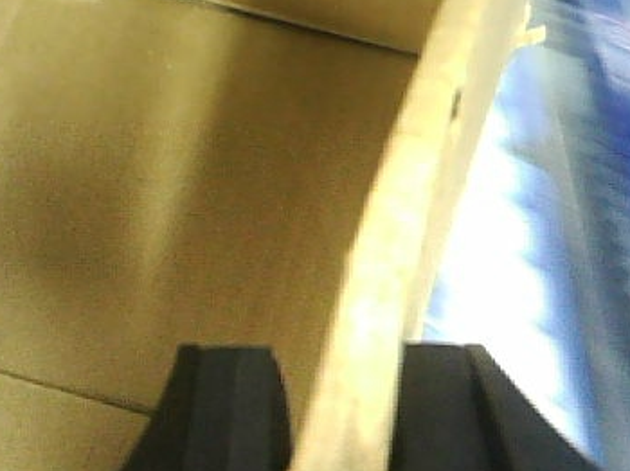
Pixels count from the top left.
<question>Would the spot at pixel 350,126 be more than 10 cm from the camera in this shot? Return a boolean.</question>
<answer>True</answer>
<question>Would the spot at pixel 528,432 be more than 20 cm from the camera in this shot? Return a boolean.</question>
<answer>False</answer>
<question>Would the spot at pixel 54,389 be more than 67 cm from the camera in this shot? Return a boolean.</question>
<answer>False</answer>
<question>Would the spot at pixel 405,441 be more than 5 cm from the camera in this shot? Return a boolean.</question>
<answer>True</answer>
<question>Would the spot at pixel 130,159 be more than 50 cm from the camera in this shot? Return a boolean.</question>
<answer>False</answer>
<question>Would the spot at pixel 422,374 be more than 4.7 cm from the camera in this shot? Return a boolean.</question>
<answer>True</answer>
